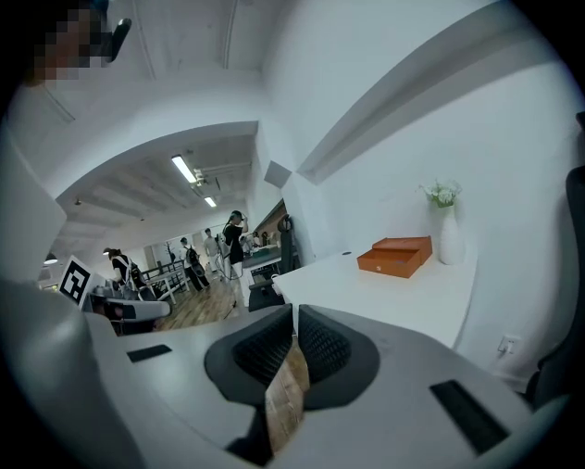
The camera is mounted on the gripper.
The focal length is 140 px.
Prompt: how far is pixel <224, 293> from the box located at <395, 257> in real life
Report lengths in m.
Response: 3.71

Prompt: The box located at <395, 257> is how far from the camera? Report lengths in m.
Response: 0.57

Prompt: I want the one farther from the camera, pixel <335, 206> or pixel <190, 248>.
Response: pixel <190, 248>

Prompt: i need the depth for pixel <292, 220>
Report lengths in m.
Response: 1.48

